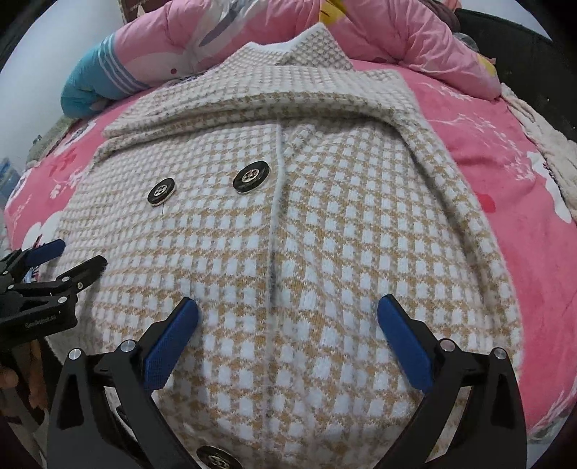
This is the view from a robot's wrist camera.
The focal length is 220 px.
How far does pixel <194, 336> lie from the point of view of this shot?
9.5 centimetres.
Give me the range from the camera to pixel <144, 190>.
16.2 centimetres.
How far is pixel <273, 284> from where the picture was taken?
10.3 centimetres.
For this image, determine the depth of pixel <124, 130>.
21.2 centimetres.
Report the depth value at pixel <338, 78>.
20.7 centimetres.
